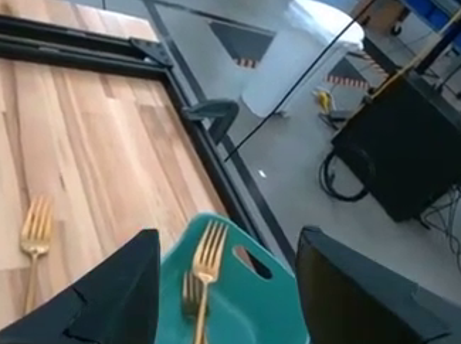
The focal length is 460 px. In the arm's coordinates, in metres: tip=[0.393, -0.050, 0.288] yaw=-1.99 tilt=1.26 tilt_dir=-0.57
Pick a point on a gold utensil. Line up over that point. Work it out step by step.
Gold utensil: pixel (207, 258)
Spot straight below the gripper: below the picture
Error right in the picture ≈ 0.122 m
Error up in the picture ≈ 0.213 m
Picture right, in the arm's axes = (cos(yaw), sin(yaw)) = (cos(-1.99), sin(-1.99)) = (-0.407, -0.913)
Picture up, in the arm's axes = (-sin(yaw), cos(yaw)) = (0.913, -0.407)
Move = error right * picture right + error up * picture up = 0.122 * (-0.407, -0.913) + 0.213 * (0.913, -0.407) = (0.145, -0.198) m
Goal = tip + move = (0.393, -0.050) + (0.145, -0.198) = (0.538, -0.248) m
Length of the move = sqrt(0.145^2 + (-0.198)^2) = 0.245 m
Already lined up (within 0.02 m)? 0.245 >= 0.02, so no
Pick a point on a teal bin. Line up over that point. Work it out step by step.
Teal bin: pixel (254, 322)
Spot straight below the gripper: below the picture
Error right in the picture ≈ 0.194 m
Error up in the picture ≈ 0.184 m
Picture right, in the arm's axes = (cos(yaw), sin(yaw)) = (cos(-1.99), sin(-1.99)) = (-0.407, -0.913)
Picture up, in the arm's axes = (-sin(yaw), cos(yaw)) = (0.913, -0.407)
Move = error right * picture right + error up * picture up = 0.194 * (-0.407, -0.913) + 0.184 * (0.913, -0.407) = (0.089, -0.252) m
Goal = tip + move = (0.393, -0.050) + (0.089, -0.252) = (0.482, -0.302) m
Length of the move = sqrt(0.089^2 + (-0.252)^2) = 0.267 m
Already lined up (within 0.02 m)? 0.267 >= 0.02, so no
